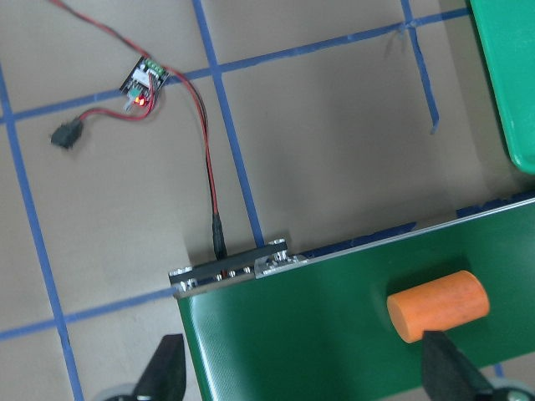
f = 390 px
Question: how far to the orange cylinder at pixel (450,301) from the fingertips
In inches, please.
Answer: My estimate: 10.2 in.

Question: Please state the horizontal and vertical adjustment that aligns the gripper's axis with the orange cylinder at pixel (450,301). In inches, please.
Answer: Move 6.1 in right and 2.3 in down.

